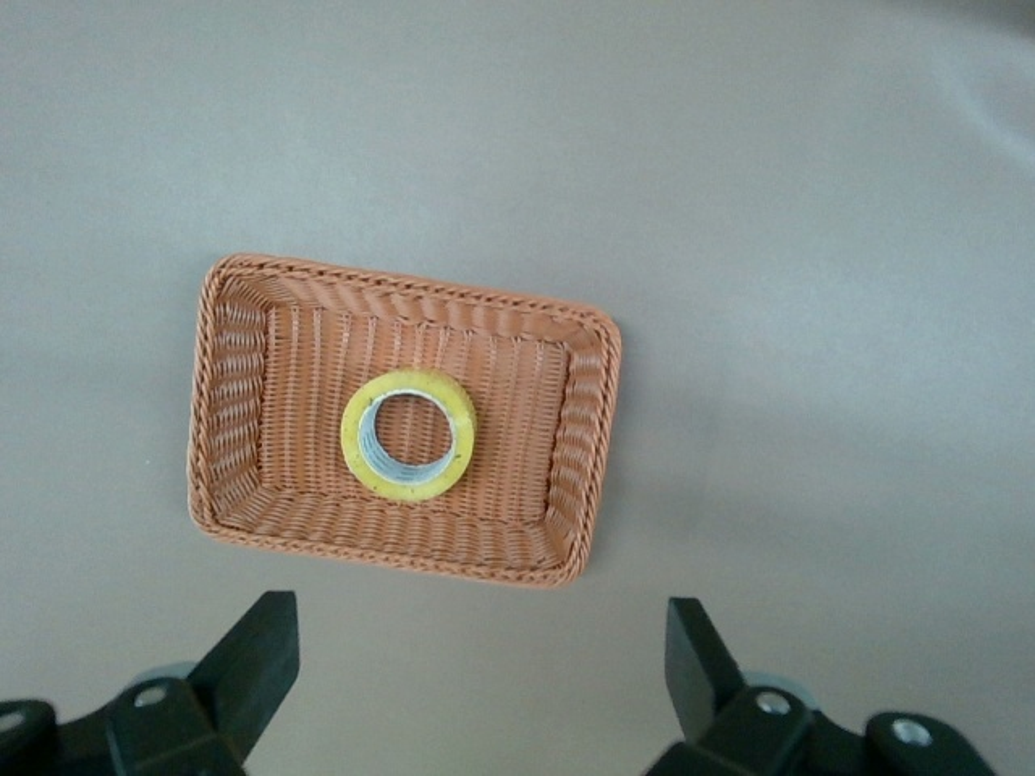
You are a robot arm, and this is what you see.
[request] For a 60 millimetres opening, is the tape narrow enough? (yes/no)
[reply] no
